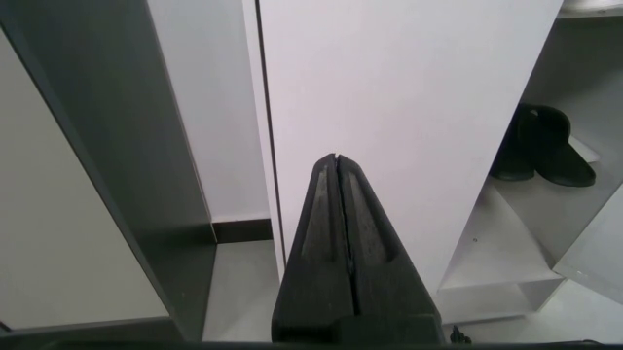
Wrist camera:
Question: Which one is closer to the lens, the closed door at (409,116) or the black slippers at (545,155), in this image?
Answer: The closed door

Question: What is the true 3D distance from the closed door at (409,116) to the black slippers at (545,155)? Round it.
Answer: 28cm

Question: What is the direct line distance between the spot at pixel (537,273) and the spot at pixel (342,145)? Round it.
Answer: 49cm

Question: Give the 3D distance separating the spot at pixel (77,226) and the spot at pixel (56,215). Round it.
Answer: 2cm

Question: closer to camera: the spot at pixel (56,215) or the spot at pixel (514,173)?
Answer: The spot at pixel (56,215)

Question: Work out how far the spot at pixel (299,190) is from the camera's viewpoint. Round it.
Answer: 34cm

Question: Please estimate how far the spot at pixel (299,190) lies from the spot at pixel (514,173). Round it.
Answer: 30cm

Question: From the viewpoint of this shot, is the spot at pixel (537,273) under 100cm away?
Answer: Yes

